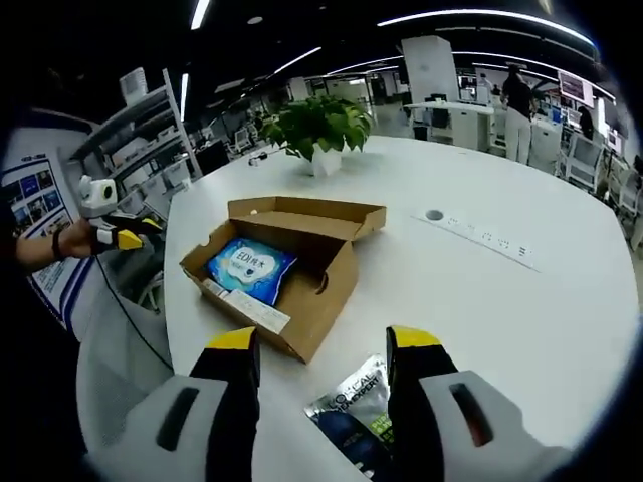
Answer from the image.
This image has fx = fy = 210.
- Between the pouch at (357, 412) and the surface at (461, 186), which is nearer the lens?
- The pouch at (357, 412) is closer.
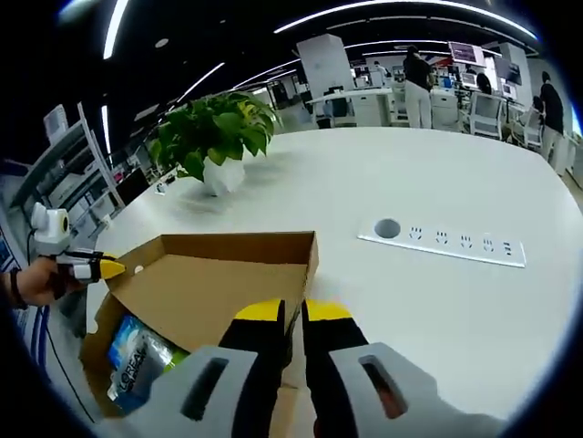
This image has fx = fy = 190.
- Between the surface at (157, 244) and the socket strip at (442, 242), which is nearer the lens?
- The socket strip at (442, 242) is closer.
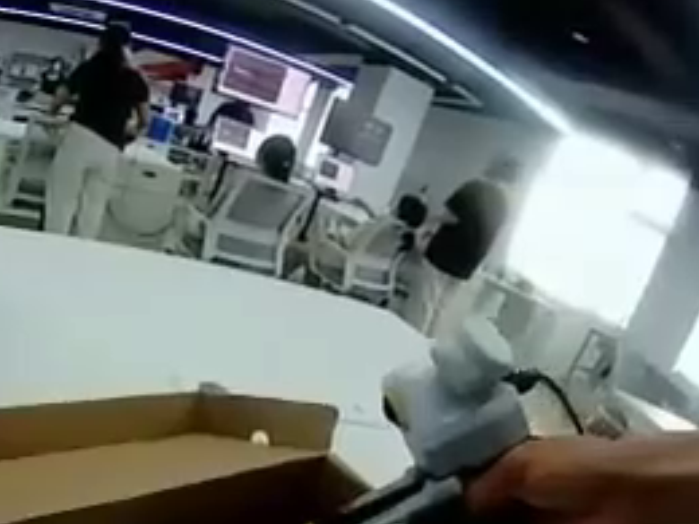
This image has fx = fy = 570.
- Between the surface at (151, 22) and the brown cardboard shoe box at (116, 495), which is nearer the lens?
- The brown cardboard shoe box at (116, 495) is closer.
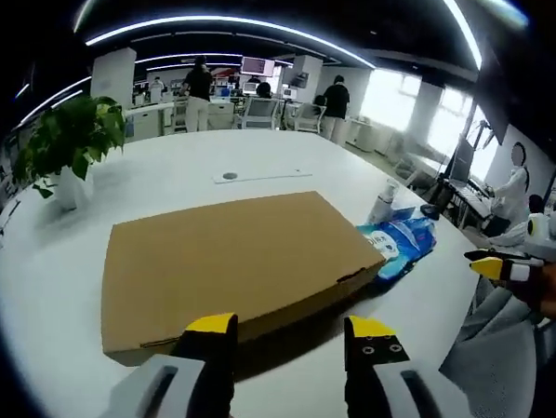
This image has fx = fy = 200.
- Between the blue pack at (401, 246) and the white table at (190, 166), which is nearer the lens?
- The blue pack is closer.
